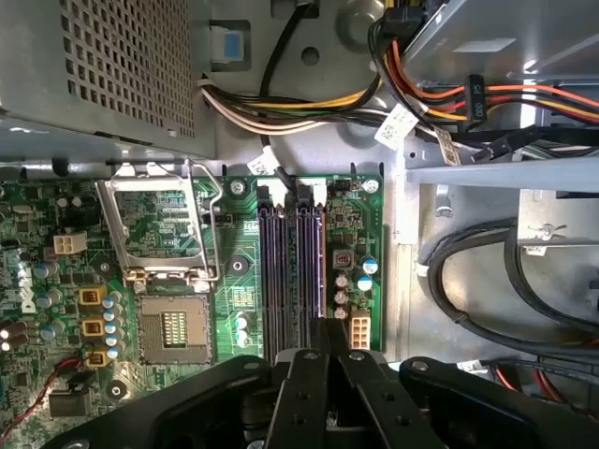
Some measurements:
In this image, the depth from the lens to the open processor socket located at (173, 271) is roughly 20 cm.
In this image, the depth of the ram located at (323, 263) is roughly 20 cm.
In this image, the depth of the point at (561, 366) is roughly 21 cm.
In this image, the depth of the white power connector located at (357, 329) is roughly 20 cm.
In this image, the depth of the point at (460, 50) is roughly 14 cm.
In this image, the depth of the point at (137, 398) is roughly 22 cm.
